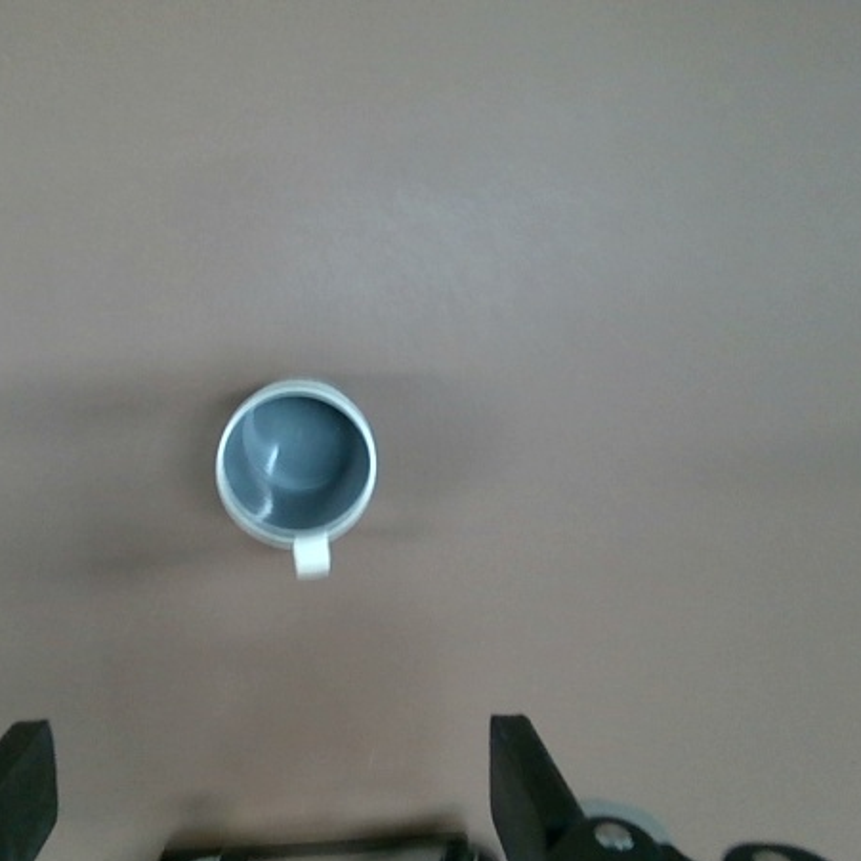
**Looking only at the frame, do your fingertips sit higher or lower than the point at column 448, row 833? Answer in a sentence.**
In the frame, the fingertips appear higher than the point at column 448, row 833.

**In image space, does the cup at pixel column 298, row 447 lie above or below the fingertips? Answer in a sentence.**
The cup at pixel column 298, row 447 appears above the fingertips in the photo.

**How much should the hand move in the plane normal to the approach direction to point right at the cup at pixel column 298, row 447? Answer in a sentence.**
The in-plane displacement from the gripper axis to the cup at pixel column 298, row 447 amounts to 1 mm left and 33 mm up.

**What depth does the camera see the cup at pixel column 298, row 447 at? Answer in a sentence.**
The camera is separated from the cup at pixel column 298, row 447 by 466 mm.

